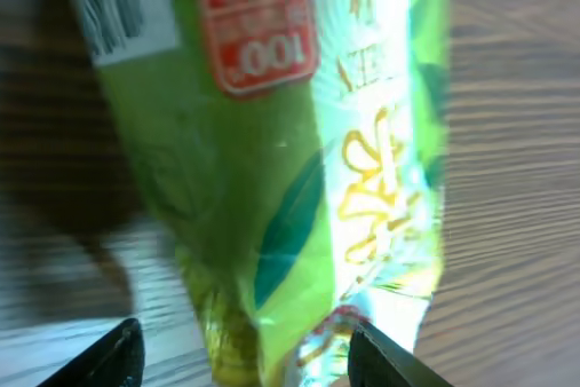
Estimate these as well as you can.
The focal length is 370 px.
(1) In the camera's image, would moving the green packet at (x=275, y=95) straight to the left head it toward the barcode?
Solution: Yes
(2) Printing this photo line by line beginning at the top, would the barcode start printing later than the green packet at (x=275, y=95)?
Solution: No
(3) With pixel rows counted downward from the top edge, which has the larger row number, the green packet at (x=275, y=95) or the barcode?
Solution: The green packet
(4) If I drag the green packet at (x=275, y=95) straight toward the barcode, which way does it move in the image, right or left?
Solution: Left
